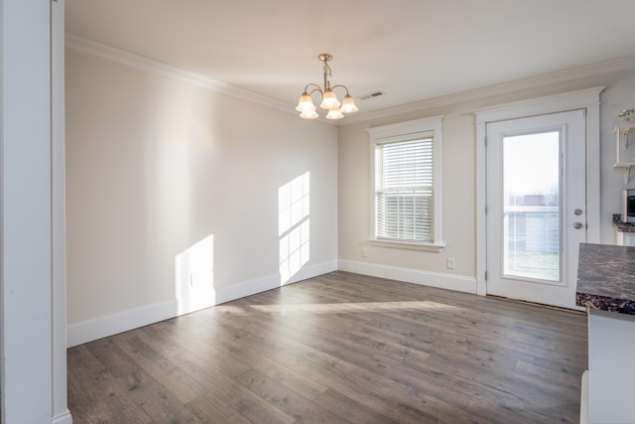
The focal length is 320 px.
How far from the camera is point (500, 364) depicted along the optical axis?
2.25 metres

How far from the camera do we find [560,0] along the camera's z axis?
214 cm

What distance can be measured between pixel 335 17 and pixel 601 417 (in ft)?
8.43

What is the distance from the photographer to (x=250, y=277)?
13.1 feet

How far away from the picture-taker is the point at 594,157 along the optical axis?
3186 millimetres

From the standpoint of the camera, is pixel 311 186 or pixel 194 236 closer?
pixel 194 236

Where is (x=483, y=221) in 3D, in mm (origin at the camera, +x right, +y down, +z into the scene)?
(2042, 122, 3871)

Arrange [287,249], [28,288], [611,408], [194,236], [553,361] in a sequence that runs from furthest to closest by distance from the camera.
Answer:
[287,249], [194,236], [553,361], [28,288], [611,408]

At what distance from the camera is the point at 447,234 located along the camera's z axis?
4.20 m

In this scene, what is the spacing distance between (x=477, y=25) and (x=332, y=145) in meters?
2.99

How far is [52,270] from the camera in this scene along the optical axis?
150 centimetres

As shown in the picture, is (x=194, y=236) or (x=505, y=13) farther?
(x=194, y=236)

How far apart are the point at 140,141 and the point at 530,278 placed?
172 inches

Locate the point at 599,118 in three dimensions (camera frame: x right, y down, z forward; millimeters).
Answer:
(2838, -938, 3168)

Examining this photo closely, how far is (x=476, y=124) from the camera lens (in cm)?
390

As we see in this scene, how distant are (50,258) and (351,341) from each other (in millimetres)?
2121

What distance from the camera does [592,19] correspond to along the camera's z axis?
2.38m

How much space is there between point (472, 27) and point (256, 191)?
9.16 feet

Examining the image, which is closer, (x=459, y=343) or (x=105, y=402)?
(x=105, y=402)

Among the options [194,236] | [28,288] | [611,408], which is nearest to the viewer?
[611,408]

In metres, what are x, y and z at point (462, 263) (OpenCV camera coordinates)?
(1.88, 0.67, 4.07)

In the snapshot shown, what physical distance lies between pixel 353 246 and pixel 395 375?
311cm

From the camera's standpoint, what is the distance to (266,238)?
4176 mm
